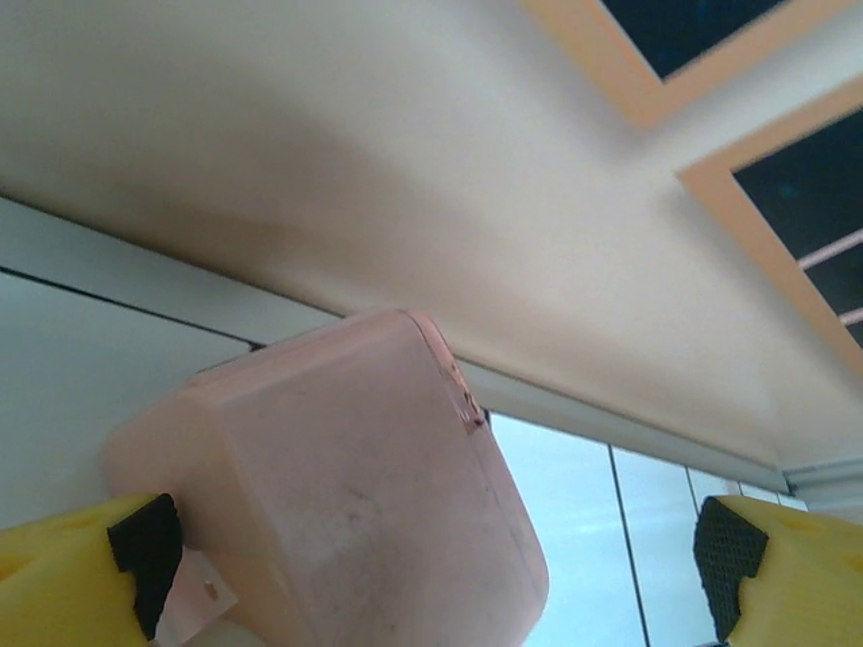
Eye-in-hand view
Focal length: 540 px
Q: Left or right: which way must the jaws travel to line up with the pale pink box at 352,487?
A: left
